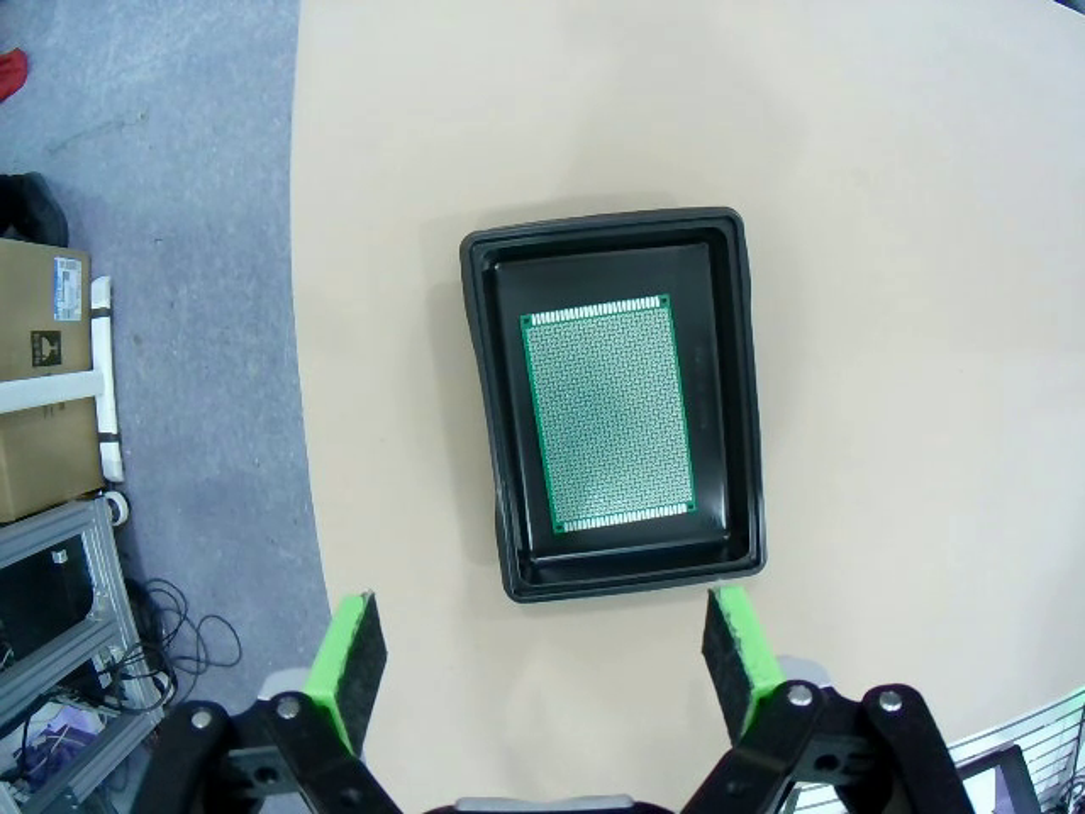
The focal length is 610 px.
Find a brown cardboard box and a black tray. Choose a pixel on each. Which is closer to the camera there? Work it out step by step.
Brown cardboard box: at (51, 465), depth ≈ 101.2 cm
Black tray: at (680, 253), depth ≈ 30.8 cm
Comparison: 30.8 < 101.2
Closer to the camera: black tray
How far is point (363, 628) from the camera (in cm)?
12.8
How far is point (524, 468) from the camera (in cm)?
32.5
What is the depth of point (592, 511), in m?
0.331
